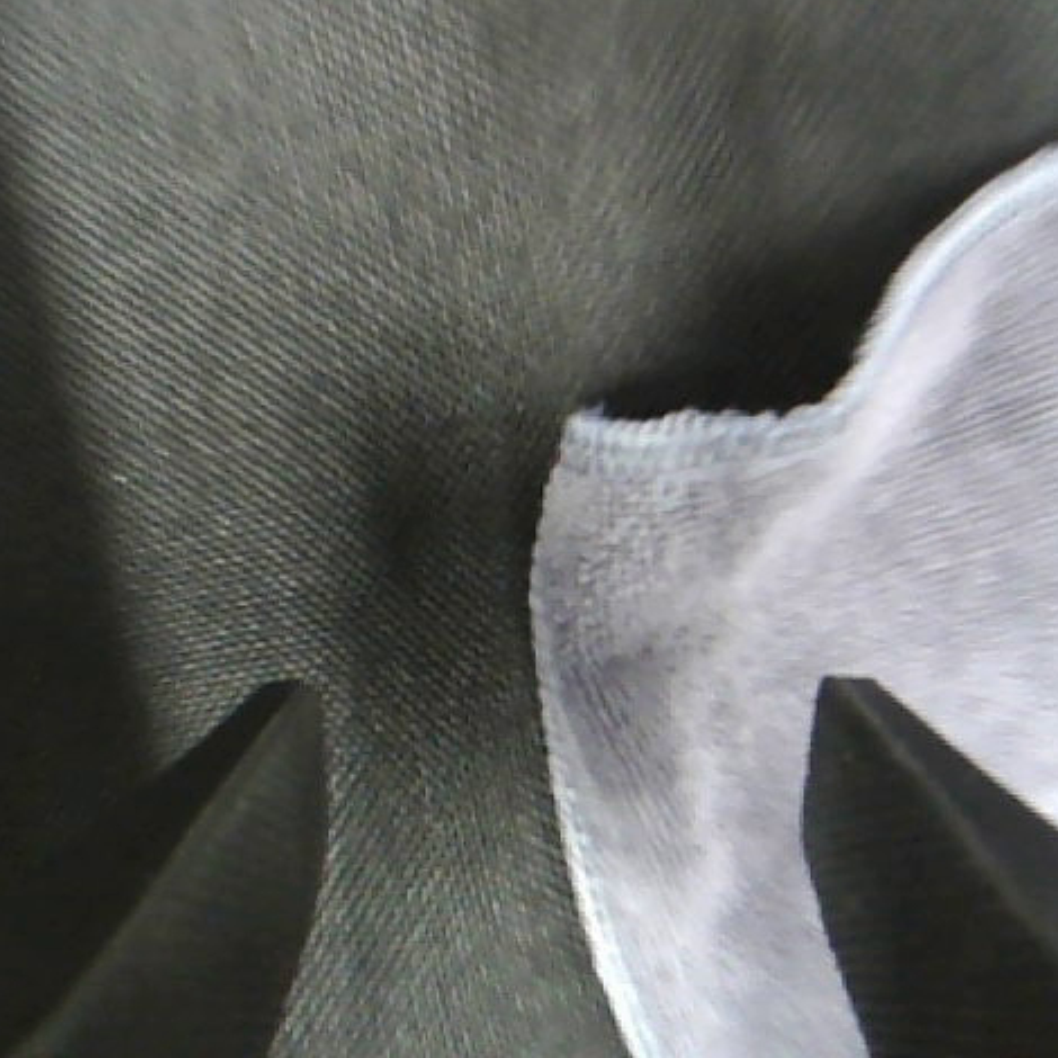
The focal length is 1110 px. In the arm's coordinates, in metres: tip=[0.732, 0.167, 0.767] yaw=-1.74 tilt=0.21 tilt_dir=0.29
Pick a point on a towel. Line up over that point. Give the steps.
Towel: pixel (748, 631)
Spot straight below the gripper: (582, 654)
Offset right in the image ≈ 0.023 m
Offset up in the image ≈ 0.004 m
Image right, in the arm's axes = (cos(yaw), sin(yaw)) = (cos(-1.74), sin(-1.74)) = (-0.168, -0.986)
Image up, in the arm's axes = (-sin(yaw), cos(yaw)) = (0.986, -0.168)
Move = offset right × image right + offset up × image up = 0.023 × (-0.168, -0.986) + 0.004 × (0.986, -0.168) = (0.000, -0.023) m
New position = tip + move = (0.732, 0.167) + (0.000, -0.023) = (0.732, 0.144) m
Length of the move = √(0.000² + (-0.023)²) = 0.023 m
Lined up before moving (within 0.02 m)? 0.023 ≥ 0.02, so no
